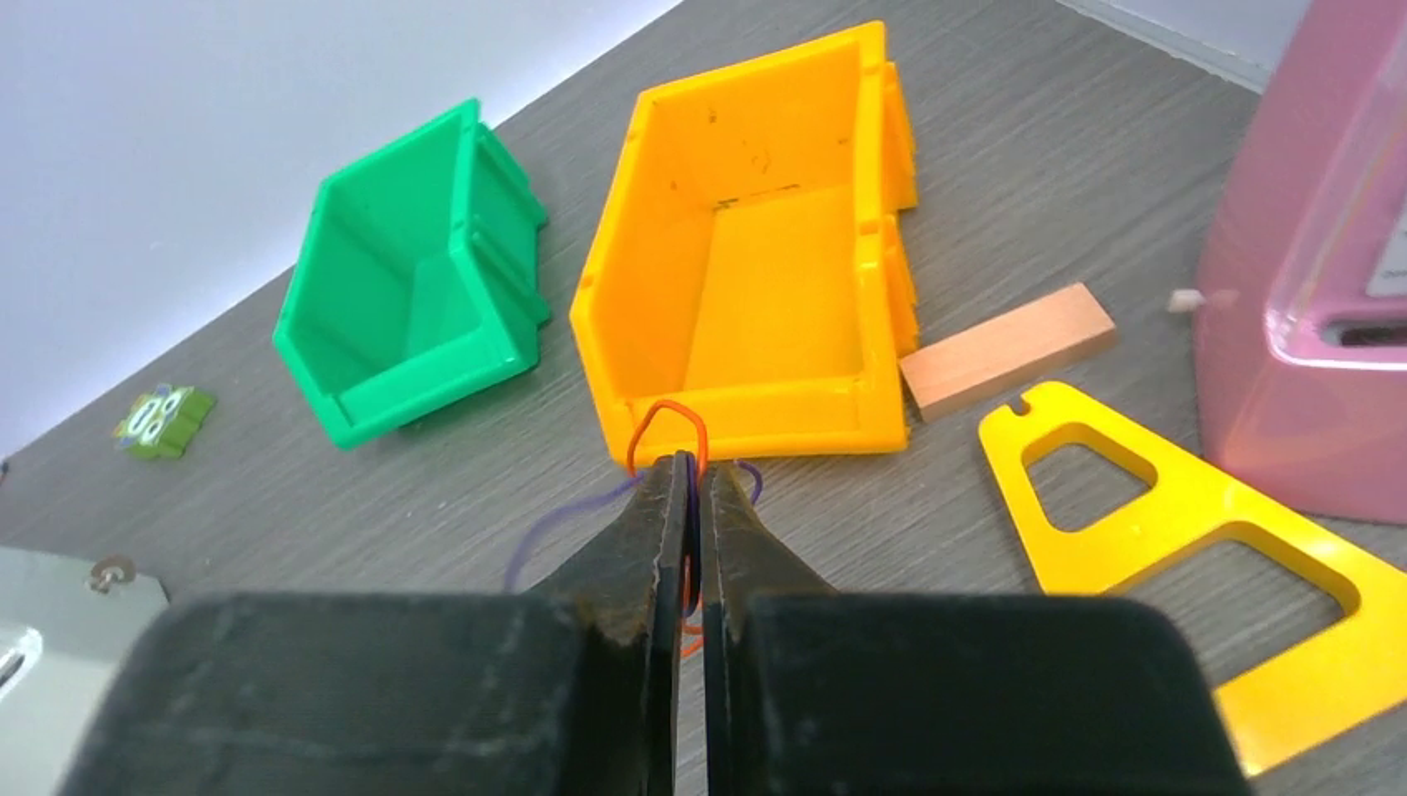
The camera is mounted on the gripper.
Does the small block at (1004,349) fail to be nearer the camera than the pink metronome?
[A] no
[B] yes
[B] yes
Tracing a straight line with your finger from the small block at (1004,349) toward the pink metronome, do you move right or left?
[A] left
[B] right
[B] right
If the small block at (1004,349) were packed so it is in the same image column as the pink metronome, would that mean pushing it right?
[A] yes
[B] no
[A] yes
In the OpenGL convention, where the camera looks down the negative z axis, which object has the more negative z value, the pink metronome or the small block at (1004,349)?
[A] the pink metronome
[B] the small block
[B] the small block
